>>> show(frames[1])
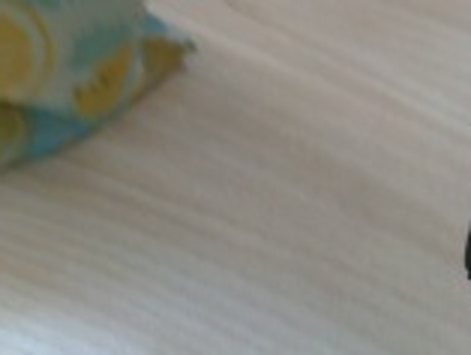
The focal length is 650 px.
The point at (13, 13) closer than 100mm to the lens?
no
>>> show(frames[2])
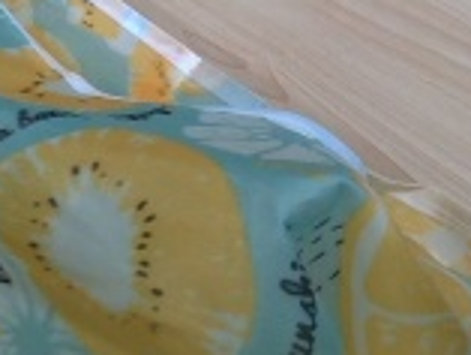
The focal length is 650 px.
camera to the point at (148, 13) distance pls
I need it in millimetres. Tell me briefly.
Roughly 318mm from the viewpoint.
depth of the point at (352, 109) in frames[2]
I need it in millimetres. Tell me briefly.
Looks like 311mm.
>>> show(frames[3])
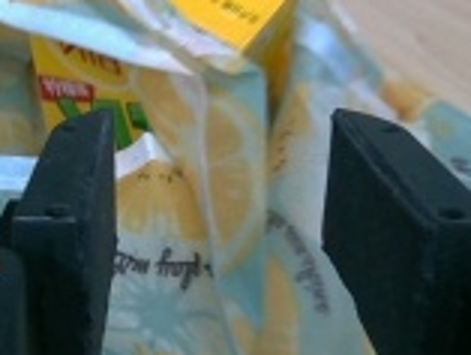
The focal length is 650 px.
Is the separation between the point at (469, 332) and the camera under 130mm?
yes
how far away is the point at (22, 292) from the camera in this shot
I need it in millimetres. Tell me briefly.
The camera is 64mm from the point at (22, 292).
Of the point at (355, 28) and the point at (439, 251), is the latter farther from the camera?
no
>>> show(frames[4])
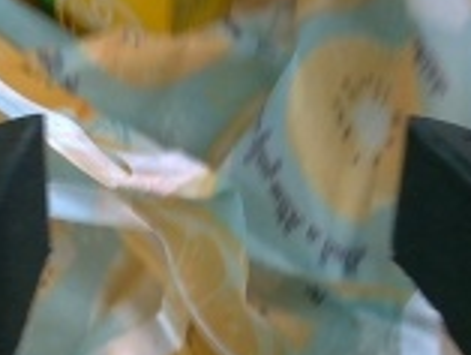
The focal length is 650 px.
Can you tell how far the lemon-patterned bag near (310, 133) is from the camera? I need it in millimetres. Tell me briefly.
About 168mm.
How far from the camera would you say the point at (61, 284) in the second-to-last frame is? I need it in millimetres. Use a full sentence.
The point at (61, 284) in the second-to-last frame sits about 73mm away.
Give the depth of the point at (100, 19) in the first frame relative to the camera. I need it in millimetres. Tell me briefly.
Estimated at 185mm.
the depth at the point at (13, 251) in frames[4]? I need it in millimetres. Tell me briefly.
Estimated at 78mm.
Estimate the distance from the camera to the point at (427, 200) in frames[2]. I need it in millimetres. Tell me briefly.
About 296mm from the camera.
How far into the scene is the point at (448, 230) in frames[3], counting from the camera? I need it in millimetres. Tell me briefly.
Around 74mm.
